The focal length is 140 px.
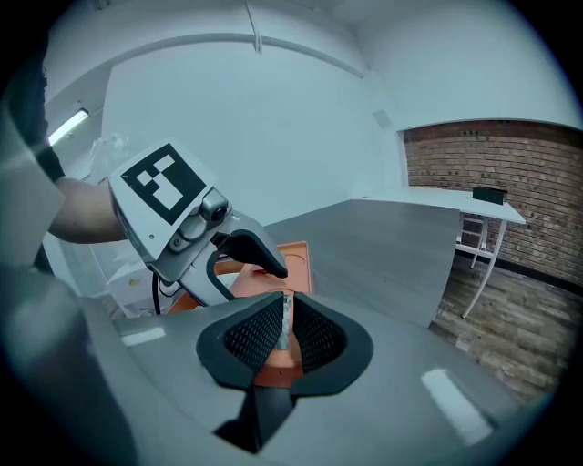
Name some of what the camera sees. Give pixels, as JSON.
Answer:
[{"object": "thin silvery packet", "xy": [285, 310]}]

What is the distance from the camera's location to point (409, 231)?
0.384 meters

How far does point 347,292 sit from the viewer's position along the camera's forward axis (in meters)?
0.234

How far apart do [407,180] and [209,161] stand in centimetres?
188.4

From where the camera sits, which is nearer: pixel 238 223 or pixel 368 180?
pixel 238 223

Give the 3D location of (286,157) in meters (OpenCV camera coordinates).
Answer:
(-0.029, -0.416, 0.767)

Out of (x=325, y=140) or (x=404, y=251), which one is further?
(x=325, y=140)

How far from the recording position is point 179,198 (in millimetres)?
82

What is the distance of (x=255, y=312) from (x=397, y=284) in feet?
0.893

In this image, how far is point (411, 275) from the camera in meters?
0.221

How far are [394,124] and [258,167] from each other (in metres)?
1.505

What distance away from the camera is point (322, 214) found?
2.643 feet

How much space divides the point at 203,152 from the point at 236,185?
9.40 inches

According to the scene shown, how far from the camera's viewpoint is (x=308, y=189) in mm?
879

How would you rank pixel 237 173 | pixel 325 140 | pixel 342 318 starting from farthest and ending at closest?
pixel 325 140 > pixel 237 173 > pixel 342 318

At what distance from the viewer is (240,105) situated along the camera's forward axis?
0.580 m

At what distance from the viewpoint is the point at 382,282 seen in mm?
231

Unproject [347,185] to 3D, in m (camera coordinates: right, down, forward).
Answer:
(0.452, -0.334, 1.035)
